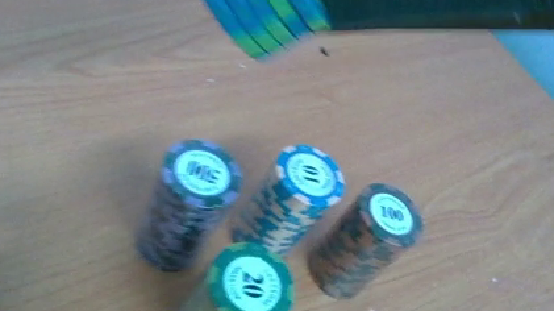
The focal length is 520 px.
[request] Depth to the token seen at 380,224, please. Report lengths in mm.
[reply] 273 millimetres
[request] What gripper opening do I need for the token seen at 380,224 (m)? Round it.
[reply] 0.04 metres
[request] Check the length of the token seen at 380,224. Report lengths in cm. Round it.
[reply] 8 centimetres
